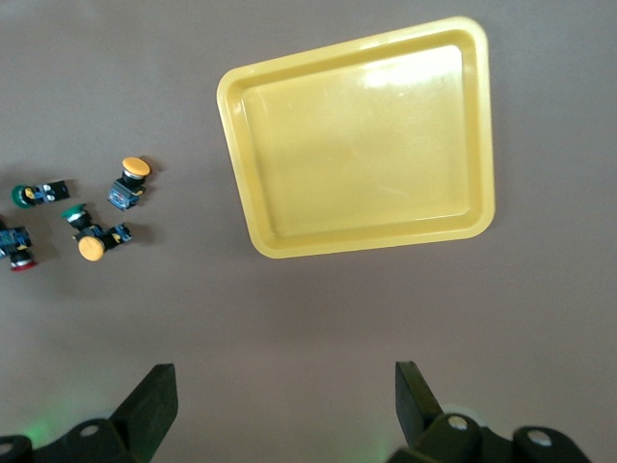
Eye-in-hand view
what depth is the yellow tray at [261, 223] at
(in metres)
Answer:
0.549 metres
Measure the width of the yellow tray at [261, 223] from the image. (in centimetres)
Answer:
33.2 centimetres
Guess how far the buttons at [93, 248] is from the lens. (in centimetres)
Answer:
55.1 centimetres
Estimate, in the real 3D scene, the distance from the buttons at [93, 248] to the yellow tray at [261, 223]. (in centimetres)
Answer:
25.4 centimetres
